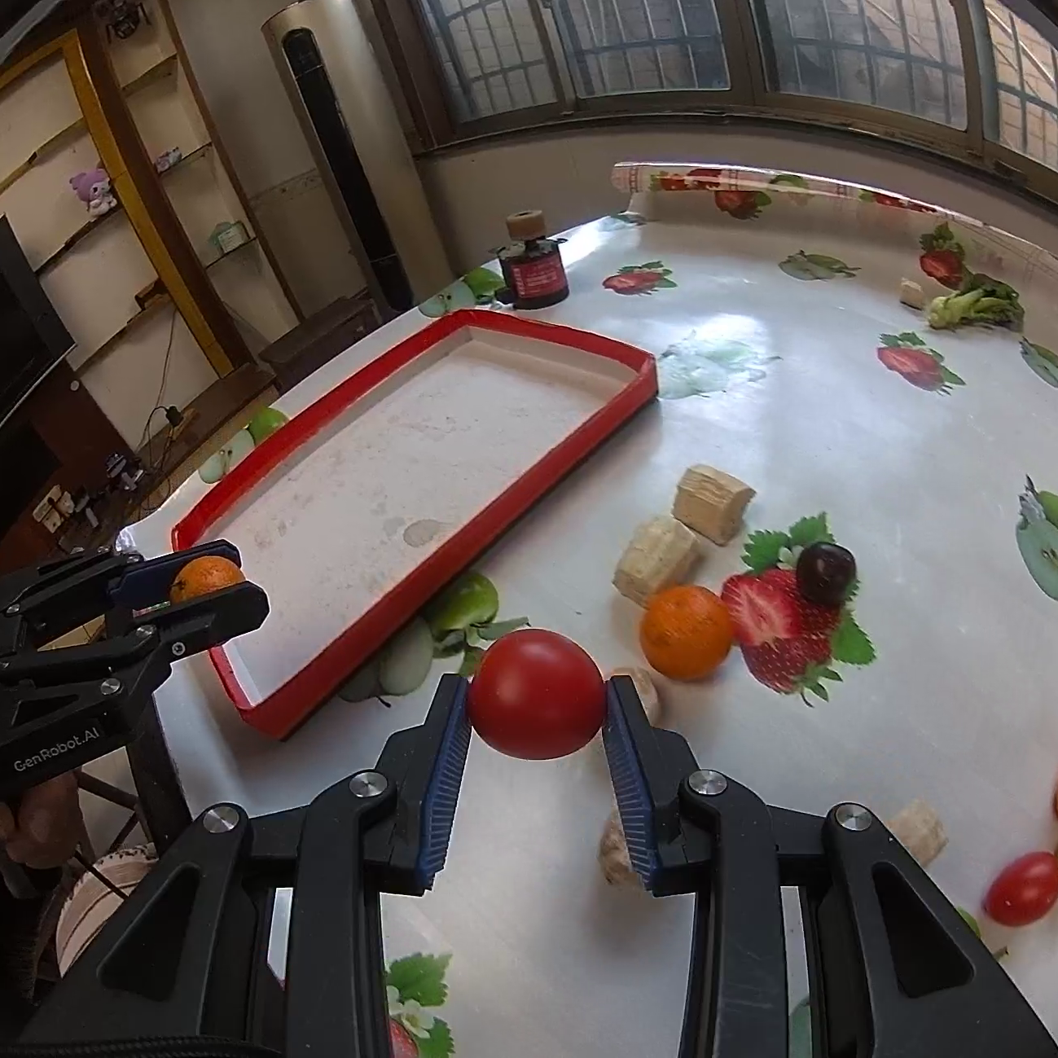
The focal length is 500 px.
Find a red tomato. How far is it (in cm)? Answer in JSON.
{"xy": [535, 703], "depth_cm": 10.5}
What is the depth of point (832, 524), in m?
0.21
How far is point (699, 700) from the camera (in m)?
0.18
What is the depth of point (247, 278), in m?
1.55
